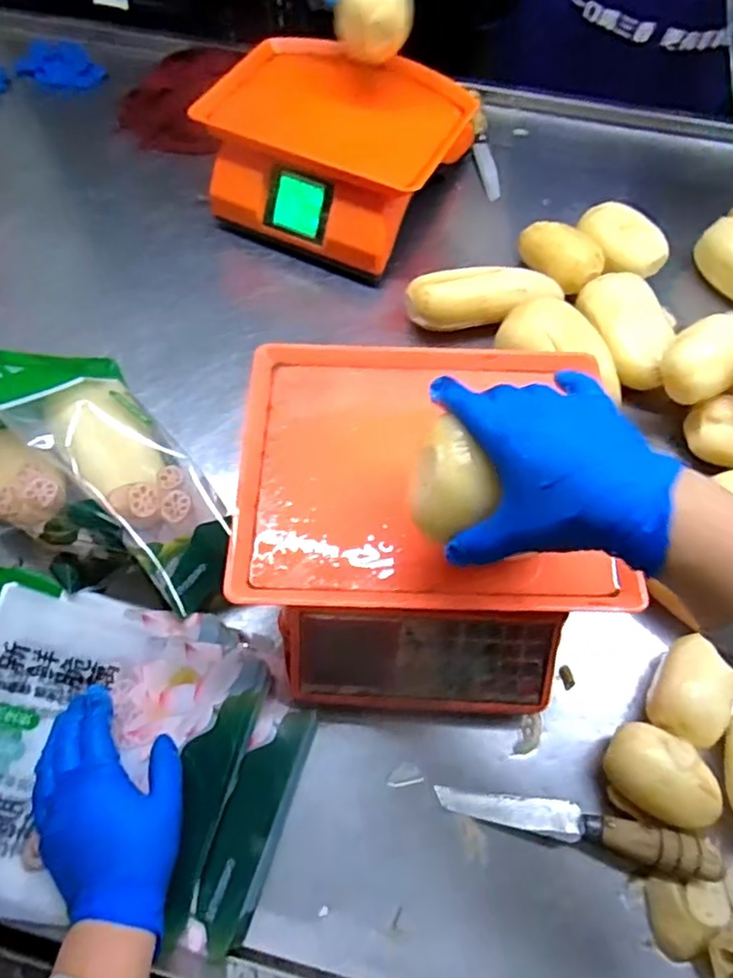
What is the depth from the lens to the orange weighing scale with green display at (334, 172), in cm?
76.6
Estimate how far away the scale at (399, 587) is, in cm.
52.2
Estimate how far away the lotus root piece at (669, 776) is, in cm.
48.0
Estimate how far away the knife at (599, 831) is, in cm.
47.1
